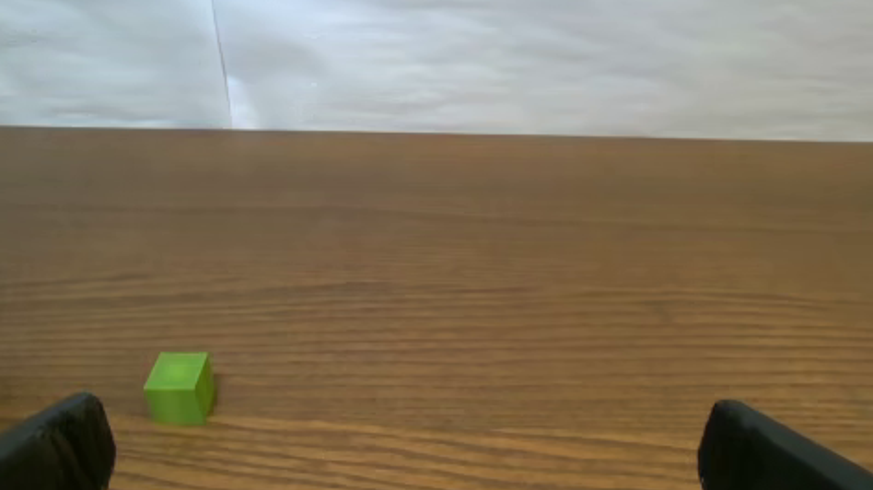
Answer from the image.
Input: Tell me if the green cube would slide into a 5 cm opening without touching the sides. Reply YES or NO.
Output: YES
